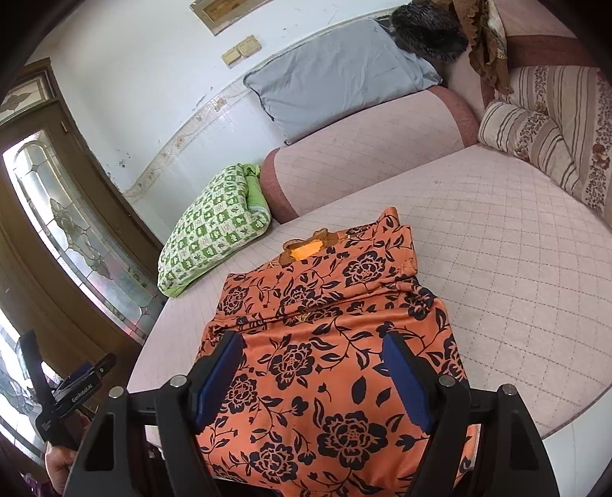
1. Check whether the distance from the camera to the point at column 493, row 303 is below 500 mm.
Yes.
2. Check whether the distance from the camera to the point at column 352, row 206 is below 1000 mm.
Yes.
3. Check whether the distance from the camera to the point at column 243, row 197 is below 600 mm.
No.
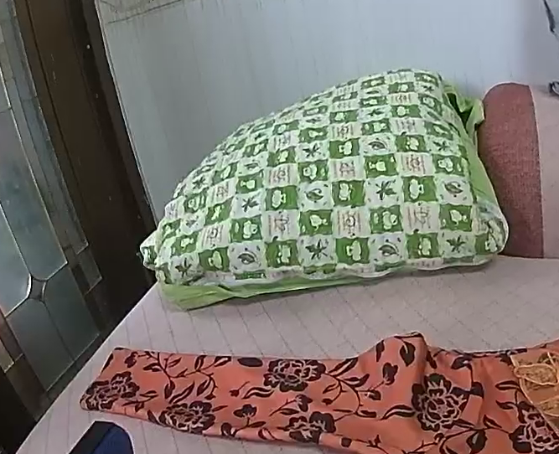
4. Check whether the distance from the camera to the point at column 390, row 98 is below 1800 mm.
Yes.
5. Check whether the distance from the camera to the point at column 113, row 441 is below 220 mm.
Yes.
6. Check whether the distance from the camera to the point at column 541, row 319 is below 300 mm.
No.
